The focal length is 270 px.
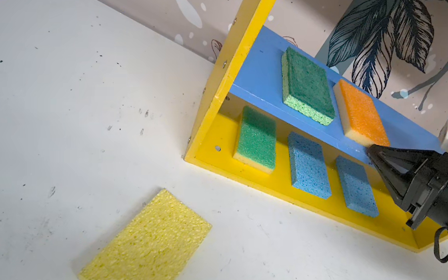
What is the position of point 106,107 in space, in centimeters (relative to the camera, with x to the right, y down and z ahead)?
(-15.8, -3.9, 41.2)

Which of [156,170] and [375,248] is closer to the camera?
[156,170]

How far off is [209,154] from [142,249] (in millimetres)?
166

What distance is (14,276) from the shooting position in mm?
252

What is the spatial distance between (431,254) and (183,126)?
22.87 inches

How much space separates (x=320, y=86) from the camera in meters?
0.374

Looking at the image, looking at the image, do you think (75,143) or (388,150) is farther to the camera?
(75,143)

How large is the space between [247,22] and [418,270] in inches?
21.06

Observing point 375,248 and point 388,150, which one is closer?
point 388,150

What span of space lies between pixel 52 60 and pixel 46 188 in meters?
0.197

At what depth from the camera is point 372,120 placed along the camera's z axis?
379mm

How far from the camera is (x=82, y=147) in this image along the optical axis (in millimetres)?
358

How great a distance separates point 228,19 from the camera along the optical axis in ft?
1.952

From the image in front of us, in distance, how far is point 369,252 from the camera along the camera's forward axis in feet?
1.446

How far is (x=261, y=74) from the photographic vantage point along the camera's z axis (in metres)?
0.360

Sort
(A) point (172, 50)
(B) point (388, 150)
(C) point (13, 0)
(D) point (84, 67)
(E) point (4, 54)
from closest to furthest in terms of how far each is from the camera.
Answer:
(B) point (388, 150) → (E) point (4, 54) → (D) point (84, 67) → (C) point (13, 0) → (A) point (172, 50)

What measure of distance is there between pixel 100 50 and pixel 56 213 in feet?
0.899

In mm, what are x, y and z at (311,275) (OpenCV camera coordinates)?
(128, 185, 362)

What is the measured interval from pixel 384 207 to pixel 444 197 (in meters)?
0.293

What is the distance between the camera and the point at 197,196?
37.5cm

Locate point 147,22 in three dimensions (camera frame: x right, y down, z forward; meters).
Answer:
(-0.151, -0.225, 0.620)

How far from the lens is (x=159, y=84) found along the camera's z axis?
490mm

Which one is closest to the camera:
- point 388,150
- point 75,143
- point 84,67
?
point 388,150
